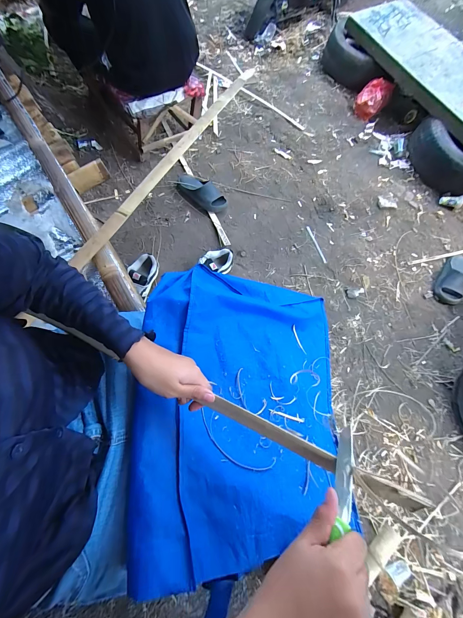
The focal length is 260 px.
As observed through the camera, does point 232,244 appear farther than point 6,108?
Yes

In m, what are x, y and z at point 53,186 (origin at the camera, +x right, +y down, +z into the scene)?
(-0.490, -0.339, 0.641)

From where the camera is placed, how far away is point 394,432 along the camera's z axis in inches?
46.66

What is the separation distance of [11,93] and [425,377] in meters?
1.918

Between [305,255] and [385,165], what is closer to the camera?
[305,255]

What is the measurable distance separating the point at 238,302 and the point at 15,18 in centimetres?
204.4

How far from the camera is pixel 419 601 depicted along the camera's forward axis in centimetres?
104.5

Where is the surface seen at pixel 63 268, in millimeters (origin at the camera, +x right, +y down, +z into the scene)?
(-247, -62, 359)

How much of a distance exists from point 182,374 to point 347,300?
1.133 metres

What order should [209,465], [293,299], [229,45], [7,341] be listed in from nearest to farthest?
[7,341], [209,465], [293,299], [229,45]

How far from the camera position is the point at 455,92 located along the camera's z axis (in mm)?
1361

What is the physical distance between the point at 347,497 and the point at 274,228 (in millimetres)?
1200

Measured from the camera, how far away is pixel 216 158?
4.586ft

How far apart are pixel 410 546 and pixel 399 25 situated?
8.767 feet

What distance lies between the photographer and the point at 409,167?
1548mm

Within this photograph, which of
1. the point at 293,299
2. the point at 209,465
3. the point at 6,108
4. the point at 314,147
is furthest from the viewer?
the point at 314,147

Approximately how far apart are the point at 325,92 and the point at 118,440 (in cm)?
231.3

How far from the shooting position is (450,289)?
1.338 metres

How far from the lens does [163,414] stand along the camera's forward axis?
1.383ft

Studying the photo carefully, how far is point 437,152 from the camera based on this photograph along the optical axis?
1414mm

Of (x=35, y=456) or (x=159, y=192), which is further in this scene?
(x=159, y=192)

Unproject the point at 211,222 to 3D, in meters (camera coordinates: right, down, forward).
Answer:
(-0.106, -0.447, 1.263)

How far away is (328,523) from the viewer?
1.026 feet
